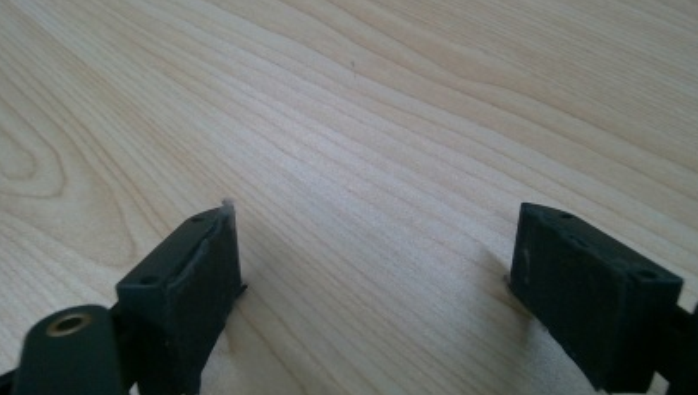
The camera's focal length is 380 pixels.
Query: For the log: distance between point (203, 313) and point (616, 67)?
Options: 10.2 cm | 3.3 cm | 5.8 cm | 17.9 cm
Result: 17.9 cm
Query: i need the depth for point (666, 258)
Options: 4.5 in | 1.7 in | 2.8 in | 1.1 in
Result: 4.5 in
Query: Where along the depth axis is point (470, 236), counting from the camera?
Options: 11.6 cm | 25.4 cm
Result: 11.6 cm
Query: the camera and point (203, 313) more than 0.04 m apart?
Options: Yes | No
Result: Yes
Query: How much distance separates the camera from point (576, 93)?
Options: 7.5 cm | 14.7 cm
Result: 14.7 cm
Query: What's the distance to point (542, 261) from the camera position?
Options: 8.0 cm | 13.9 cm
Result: 8.0 cm
